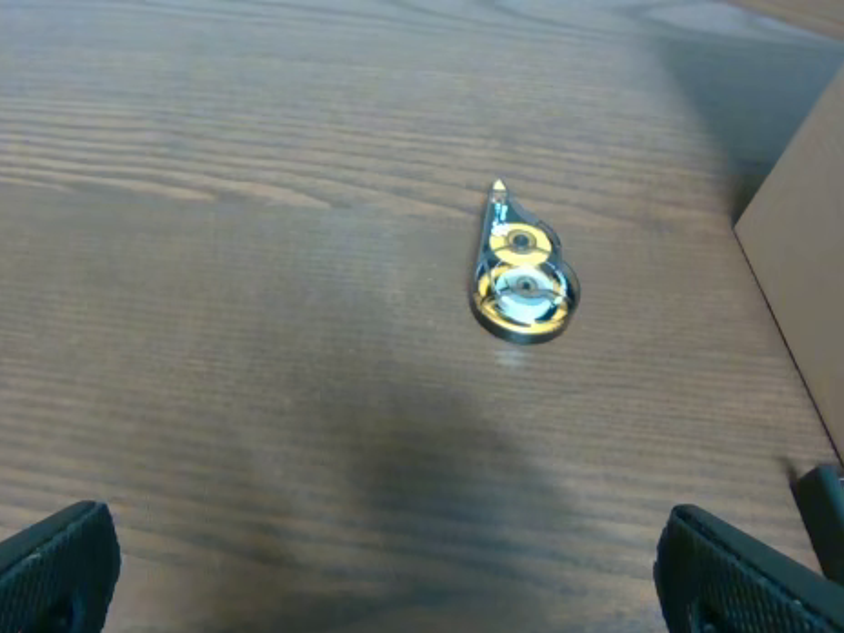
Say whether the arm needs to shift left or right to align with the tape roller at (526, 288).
right
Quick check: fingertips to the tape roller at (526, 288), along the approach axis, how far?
0.169 m
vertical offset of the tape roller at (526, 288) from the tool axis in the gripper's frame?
down by 0.026 m
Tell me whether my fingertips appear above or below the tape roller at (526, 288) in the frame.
below
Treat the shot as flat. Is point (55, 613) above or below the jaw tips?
below
